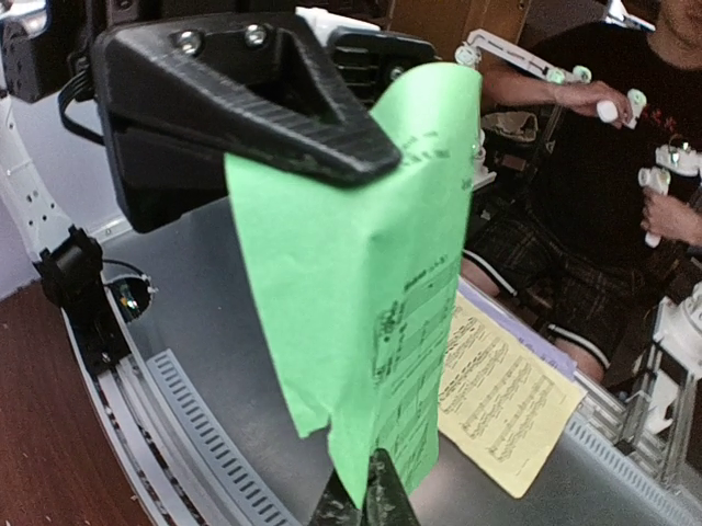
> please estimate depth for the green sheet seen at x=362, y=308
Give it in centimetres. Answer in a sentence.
The distance between the lens and the green sheet seen at x=362, y=308 is 6.6 centimetres.
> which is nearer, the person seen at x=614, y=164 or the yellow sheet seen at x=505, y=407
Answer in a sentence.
Measured from the camera, the closer of the person seen at x=614, y=164 and the yellow sheet seen at x=505, y=407 is the yellow sheet.
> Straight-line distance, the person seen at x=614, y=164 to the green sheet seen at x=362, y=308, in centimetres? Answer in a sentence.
The straight-line distance between the person seen at x=614, y=164 and the green sheet seen at x=362, y=308 is 80.9 centimetres.
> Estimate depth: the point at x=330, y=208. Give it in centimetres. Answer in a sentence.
In camera coordinates, the point at x=330, y=208 has a depth of 6.3 centimetres.
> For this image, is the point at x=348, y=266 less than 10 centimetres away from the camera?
yes
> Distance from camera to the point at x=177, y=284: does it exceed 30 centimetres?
yes
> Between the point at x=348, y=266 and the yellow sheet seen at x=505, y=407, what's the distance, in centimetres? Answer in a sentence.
The segment joining the point at x=348, y=266 and the yellow sheet seen at x=505, y=407 has a length of 47.4 centimetres.
